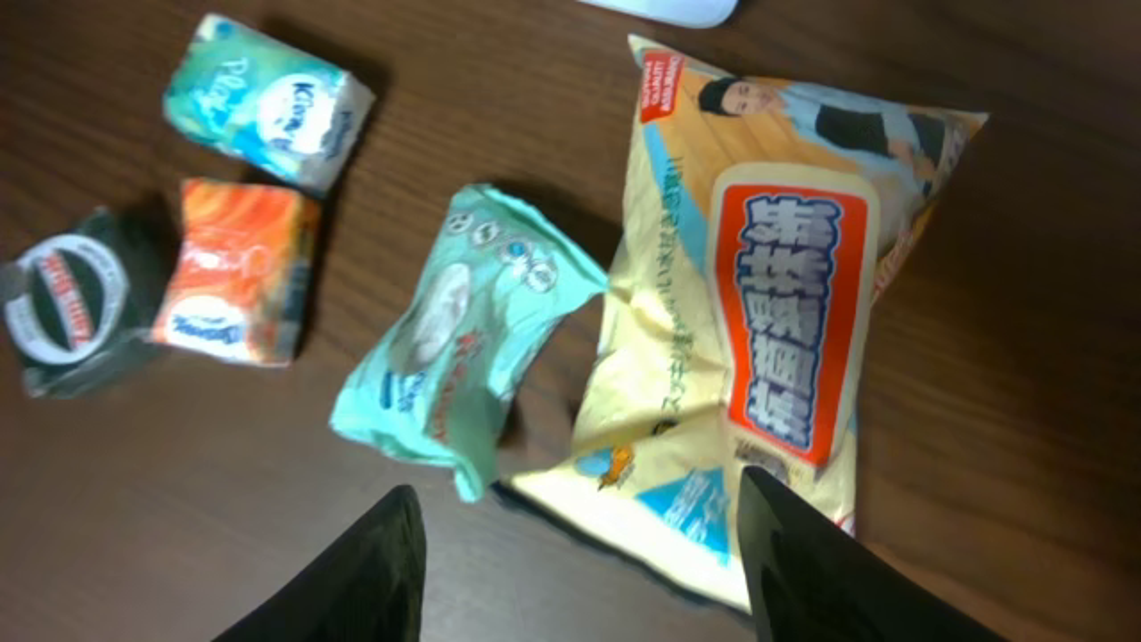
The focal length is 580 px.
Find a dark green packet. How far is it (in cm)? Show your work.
Location: (84, 282)
Edges: (57, 236), (129, 370)
Span in the image = √((129 - 57)² + (370 - 236)²) = 152 px
True span ≈ 6.4 cm
Depth = focal length × true span / span in the image = 580 × 6.4 / 152 = 24.4 cm
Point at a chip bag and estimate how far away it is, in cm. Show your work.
Location: (787, 175)
Edges: (666, 576), (806, 84)
Span in the image = √((806 - 666)² + (576 - 84)²) = 512 px
True span ≈ 16.9 cm
Depth = focal length × true span / span in the image = 580 × 16.9 / 512 = 19.1 cm
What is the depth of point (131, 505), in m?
0.260
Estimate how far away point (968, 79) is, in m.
0.238
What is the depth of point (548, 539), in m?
0.238
